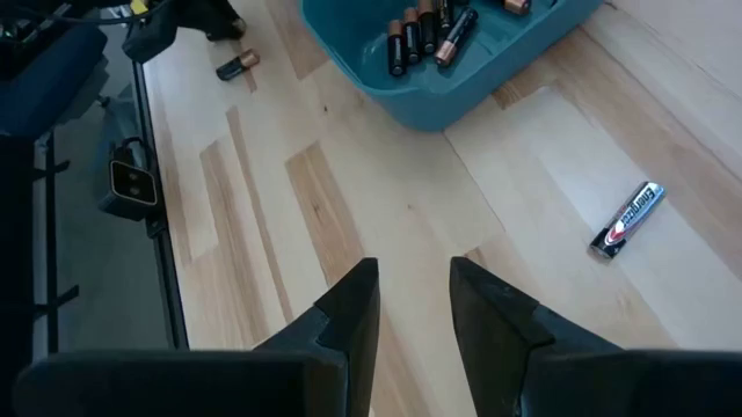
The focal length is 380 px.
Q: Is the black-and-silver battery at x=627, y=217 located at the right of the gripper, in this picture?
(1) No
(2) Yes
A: 2
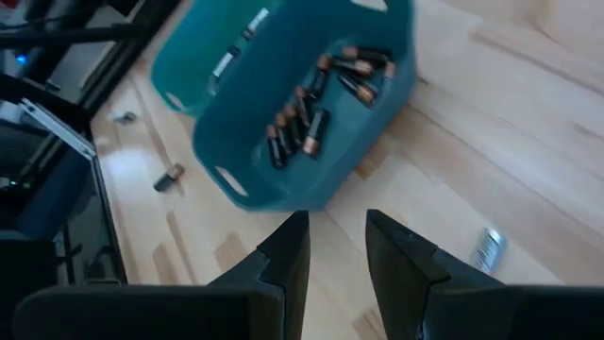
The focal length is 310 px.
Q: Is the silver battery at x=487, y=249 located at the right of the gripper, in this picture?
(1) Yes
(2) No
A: 1
